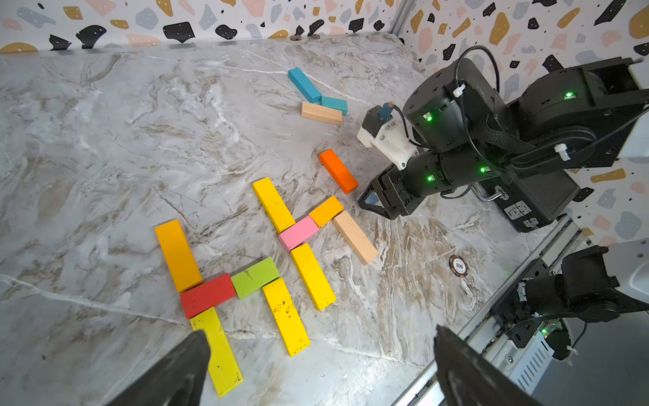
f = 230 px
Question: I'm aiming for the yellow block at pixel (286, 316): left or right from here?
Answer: My answer: left.

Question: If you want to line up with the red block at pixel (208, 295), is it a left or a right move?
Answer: Left!

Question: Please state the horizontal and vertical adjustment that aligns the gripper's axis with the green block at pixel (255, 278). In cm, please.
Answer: The in-plane displacement from the gripper axis to the green block at pixel (255, 278) amounts to 9.0 centimetres left and 13.0 centimetres down.

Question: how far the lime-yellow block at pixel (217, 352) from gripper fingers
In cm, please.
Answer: 23.6 centimetres away.

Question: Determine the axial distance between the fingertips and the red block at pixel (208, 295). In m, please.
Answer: About 0.151 metres along the axis.

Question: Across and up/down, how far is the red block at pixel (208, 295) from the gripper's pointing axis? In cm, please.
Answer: To line the gripper up with the red block at pixel (208, 295) in its own frame, it should move 14.2 centimetres left and 13.1 centimetres down.

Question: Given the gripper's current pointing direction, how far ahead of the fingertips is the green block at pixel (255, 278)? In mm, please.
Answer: That'd be 178 millimetres.

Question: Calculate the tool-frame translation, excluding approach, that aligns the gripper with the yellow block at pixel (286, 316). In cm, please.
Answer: The sideways and vertical offset from the gripper's axis to the yellow block at pixel (286, 316) is 4.6 centimetres left and 16.5 centimetres down.

